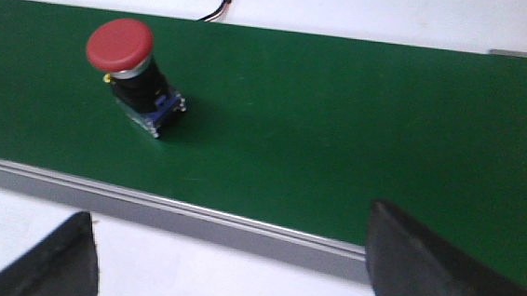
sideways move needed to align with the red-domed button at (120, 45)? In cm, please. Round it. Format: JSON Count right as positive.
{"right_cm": -6}
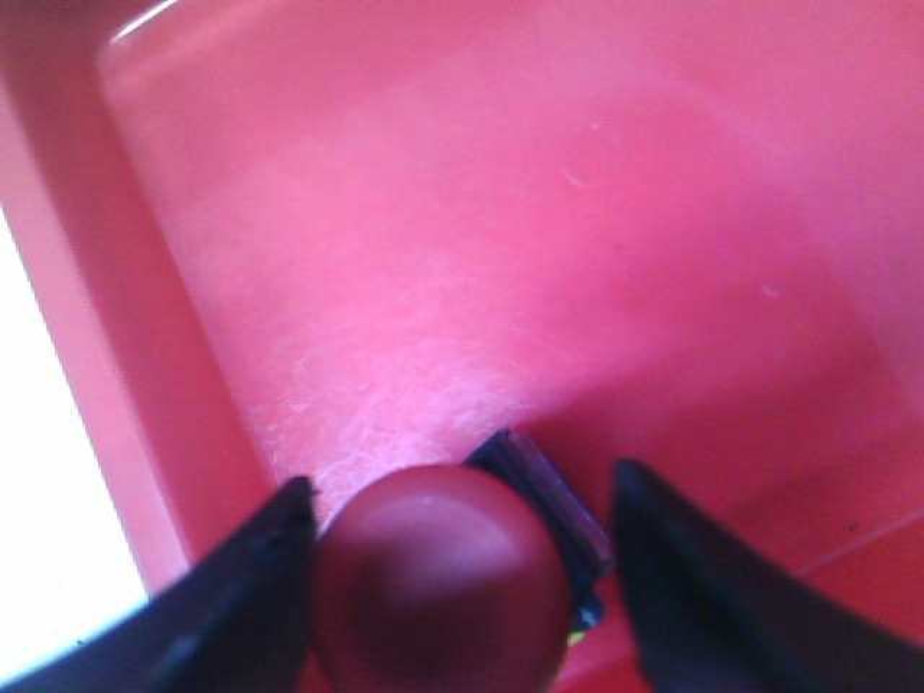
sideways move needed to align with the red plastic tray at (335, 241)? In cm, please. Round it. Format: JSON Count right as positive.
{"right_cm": -4}
